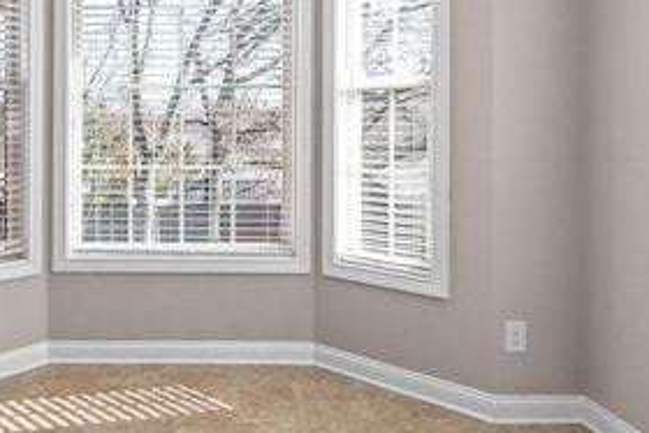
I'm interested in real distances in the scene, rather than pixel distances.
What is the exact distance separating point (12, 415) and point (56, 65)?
1715 millimetres

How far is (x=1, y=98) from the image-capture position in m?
3.78

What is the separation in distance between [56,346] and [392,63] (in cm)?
225

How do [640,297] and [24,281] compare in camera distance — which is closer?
[640,297]

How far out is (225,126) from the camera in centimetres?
419

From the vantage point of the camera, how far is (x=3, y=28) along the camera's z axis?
3.75 m

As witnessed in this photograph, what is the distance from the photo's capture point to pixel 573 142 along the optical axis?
12.0 ft

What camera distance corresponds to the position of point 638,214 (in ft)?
10.9

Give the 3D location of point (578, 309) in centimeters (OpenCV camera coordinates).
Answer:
(105, 37, 375)

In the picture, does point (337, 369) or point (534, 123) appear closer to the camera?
point (534, 123)

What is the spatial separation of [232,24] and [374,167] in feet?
3.40

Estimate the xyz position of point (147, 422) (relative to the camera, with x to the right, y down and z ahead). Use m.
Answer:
(-0.76, 0.87, 3.46)

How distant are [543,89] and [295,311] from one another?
1671 mm

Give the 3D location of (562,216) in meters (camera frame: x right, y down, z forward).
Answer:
(0.98, -0.02, 3.68)

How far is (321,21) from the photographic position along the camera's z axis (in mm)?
4093

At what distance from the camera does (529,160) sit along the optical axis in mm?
3623

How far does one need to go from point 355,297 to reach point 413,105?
101 cm

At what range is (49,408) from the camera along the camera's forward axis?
11.6 ft

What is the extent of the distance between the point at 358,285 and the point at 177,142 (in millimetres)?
1174

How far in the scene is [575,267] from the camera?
3.73 meters
